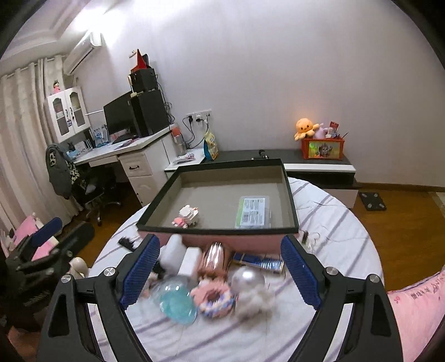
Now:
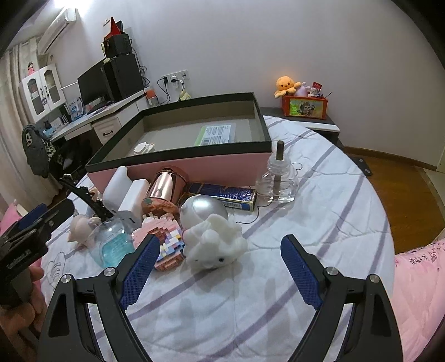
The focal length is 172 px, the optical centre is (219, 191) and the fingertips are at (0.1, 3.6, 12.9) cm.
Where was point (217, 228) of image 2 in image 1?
[261, 295]
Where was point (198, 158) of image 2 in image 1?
[242, 236]
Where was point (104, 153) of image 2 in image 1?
[150, 212]
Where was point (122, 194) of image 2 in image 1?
[179, 258]
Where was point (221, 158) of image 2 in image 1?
[260, 237]
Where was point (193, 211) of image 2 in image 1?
[243, 281]
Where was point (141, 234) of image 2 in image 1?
[200, 293]
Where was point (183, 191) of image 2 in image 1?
[229, 260]
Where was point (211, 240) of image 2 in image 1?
[257, 303]
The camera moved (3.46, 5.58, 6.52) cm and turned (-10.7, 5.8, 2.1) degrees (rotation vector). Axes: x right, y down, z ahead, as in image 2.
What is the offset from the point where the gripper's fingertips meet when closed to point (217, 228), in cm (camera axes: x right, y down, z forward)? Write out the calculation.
In image 1: (261, 295)
Lens distortion: too large to triangulate
Depth by eye ≈ 12.5 cm
Right of the camera = (x - centre x) * depth / focal length = (217 - 219) * 12.5 / 172 = -0.1 cm
Down from the camera = (y - centre y) * depth / focal length = (228 - 191) * 12.5 / 172 = 2.7 cm
Offset = (right, down, depth) - fingertips = (-0.1, 2.7, 12.5) - (0.1, 3.6, 12.9) = (-0.2, -0.9, -0.4) cm
Is that point where the fingertips would close? yes
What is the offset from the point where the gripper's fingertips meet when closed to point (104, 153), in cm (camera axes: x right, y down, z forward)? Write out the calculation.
In image 1: (150, 212)
Lens distortion: too large to triangulate
Depth by eye ≈ 26.0 cm
Right of the camera ≈ -21.1 cm
Down from the camera ≈ -6.9 cm
Offset = (right, down, depth) - fingertips = (-21.1, -6.9, 26.0) - (0.1, 3.6, 12.9) = (-21.2, -10.5, 13.1) cm
Is that point where the fingertips would close? no
